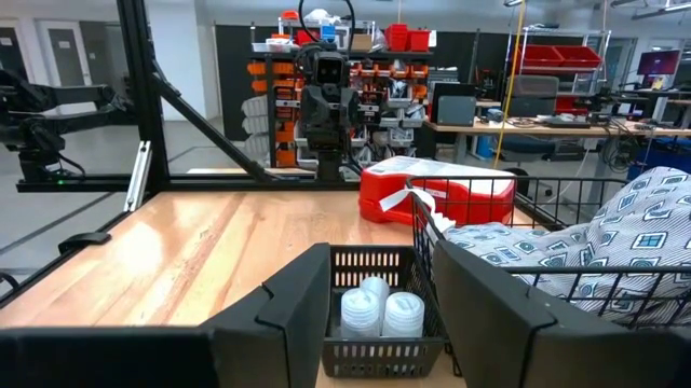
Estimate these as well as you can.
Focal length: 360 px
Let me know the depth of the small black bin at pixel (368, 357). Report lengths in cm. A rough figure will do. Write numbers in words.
twenty-nine centimetres

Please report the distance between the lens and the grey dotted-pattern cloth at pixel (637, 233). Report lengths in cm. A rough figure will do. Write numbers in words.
thirty centimetres

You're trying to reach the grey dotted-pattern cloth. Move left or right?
right

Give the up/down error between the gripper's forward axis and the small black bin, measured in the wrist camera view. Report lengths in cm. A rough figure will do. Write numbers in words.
seventeen centimetres down

